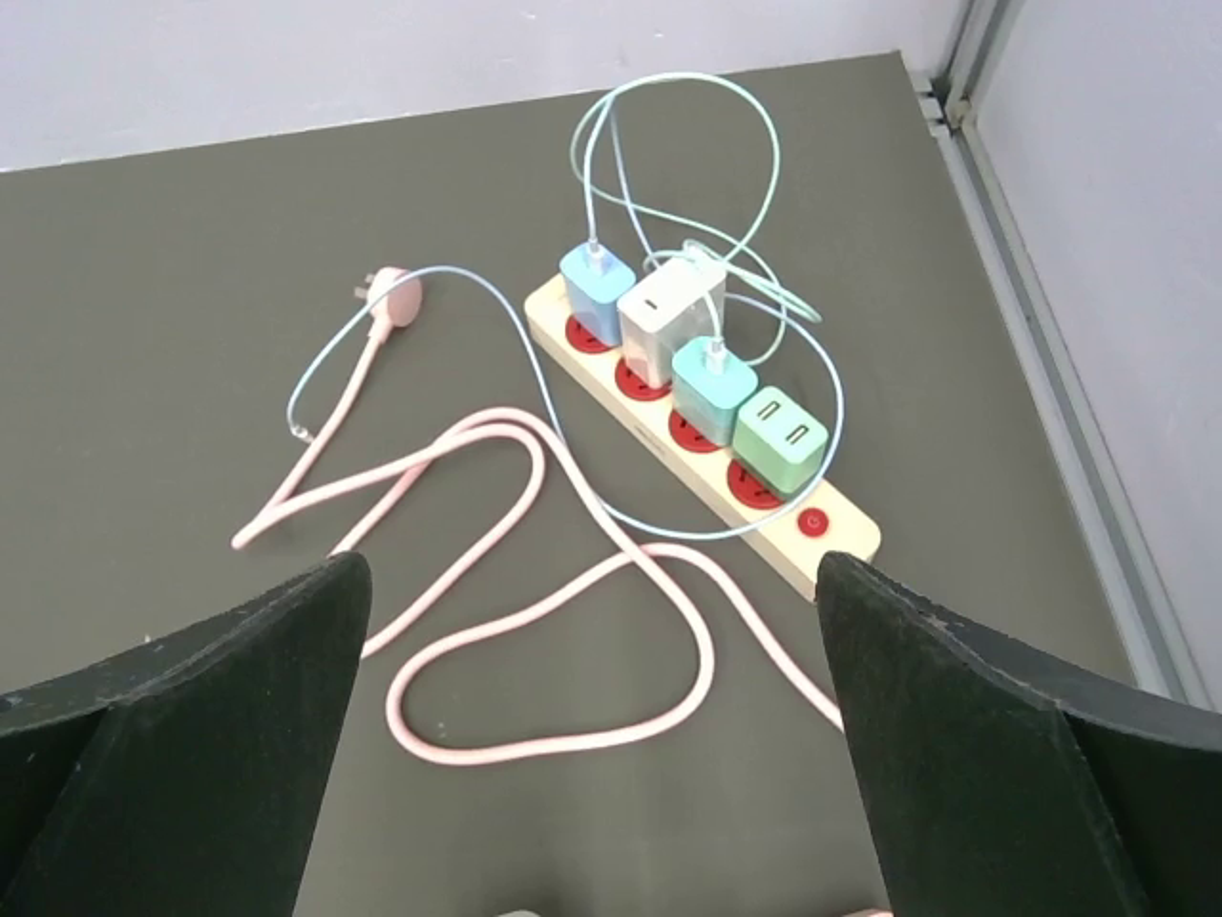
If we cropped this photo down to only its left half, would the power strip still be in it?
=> no
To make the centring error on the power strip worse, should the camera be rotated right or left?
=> left
